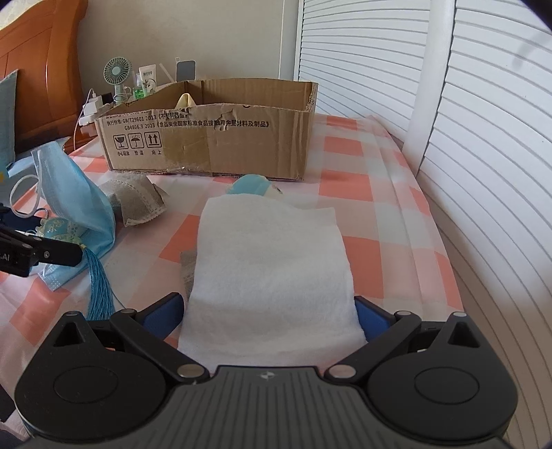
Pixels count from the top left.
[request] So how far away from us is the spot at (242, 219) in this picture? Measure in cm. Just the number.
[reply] 14.7
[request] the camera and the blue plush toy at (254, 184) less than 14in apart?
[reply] yep
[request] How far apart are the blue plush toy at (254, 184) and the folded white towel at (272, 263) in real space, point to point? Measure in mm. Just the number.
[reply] 71
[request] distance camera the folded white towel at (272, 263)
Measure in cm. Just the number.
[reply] 13.2
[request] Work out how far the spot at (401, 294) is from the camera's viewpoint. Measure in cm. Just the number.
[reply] 15.8
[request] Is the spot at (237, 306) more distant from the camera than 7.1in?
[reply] nope
